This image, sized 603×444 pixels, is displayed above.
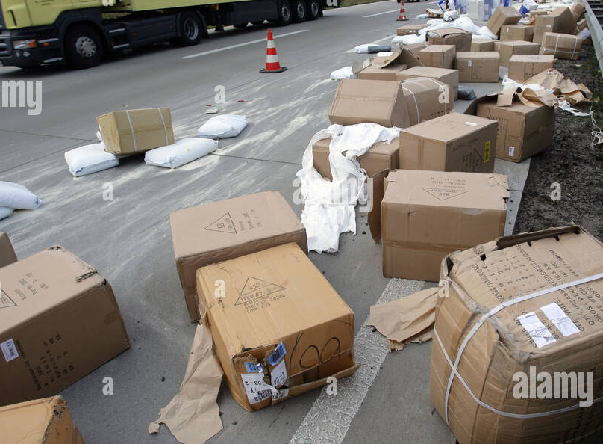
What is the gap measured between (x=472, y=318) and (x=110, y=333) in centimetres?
191

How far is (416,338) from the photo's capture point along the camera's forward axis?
2.52 metres

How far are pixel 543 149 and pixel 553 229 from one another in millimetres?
3435

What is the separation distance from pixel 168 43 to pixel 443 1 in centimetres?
957

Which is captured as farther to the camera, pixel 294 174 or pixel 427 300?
pixel 294 174

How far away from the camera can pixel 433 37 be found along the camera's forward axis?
8408 millimetres

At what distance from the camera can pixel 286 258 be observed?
2601 millimetres

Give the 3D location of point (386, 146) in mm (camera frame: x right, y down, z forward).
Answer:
(742, -649, 3989)

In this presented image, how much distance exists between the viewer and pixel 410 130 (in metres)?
3.71

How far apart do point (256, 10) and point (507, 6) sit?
8075mm

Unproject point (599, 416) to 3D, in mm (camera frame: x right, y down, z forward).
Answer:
(1030, 671, 1541)

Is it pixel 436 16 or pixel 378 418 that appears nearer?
pixel 378 418

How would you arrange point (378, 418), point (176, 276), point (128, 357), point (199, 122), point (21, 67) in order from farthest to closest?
point (21, 67) → point (199, 122) → point (176, 276) → point (128, 357) → point (378, 418)

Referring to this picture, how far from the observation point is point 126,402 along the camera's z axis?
2351 mm

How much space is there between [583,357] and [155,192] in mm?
3978

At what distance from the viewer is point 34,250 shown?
3.74 m

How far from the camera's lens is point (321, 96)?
7.29 metres

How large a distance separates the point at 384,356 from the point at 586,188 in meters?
2.86

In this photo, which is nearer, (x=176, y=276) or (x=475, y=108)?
(x=176, y=276)

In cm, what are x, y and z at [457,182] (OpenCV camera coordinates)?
(99, -25, 289)

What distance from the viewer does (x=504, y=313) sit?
149cm

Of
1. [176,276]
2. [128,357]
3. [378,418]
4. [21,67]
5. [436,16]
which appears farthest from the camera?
[436,16]

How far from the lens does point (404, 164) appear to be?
382 centimetres
